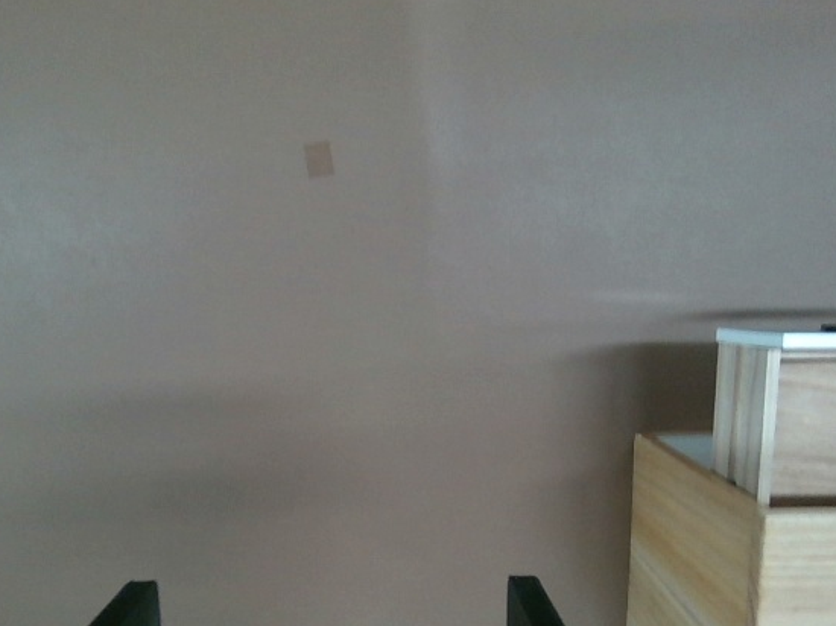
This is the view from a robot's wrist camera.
<question>how far is the light-wood cabinet box at pixel (742, 584) in front of gripper along the direction its pointing</question>
<answer>Looks like 21.8 cm.</answer>
<question>to reach the light-wood cabinet box at pixel (742, 584) do the jaws go right? True or false?</question>
<answer>True</answer>
